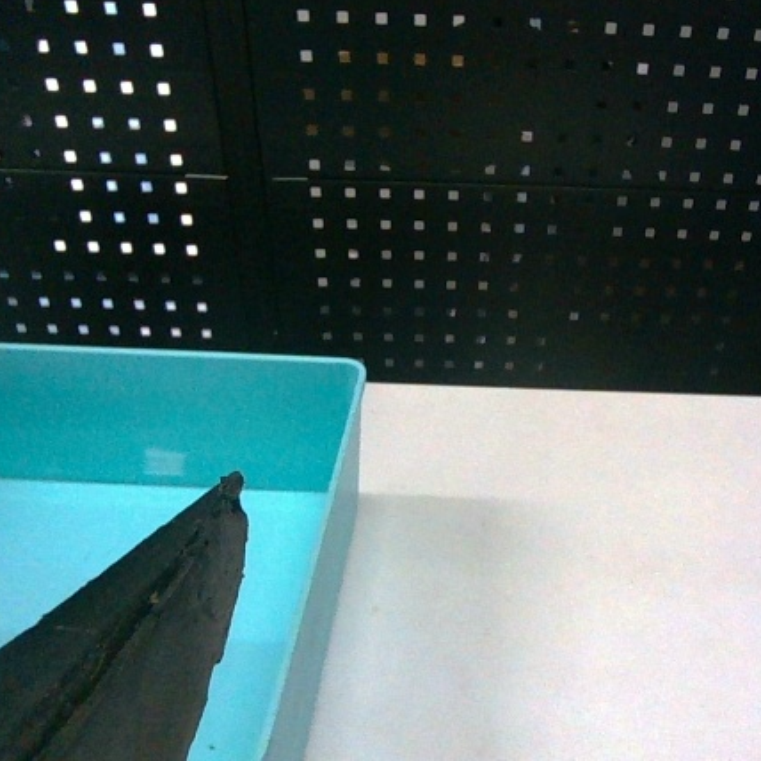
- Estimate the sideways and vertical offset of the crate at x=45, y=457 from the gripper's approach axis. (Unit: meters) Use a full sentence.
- To line the gripper up with the crate at x=45, y=457 in its own frame, it should move 0.283 m left and 0.212 m down.
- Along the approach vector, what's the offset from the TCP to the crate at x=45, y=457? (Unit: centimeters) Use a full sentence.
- For the fingertips to be even with the crate at x=45, y=457, the arm must advance 27.1 cm.
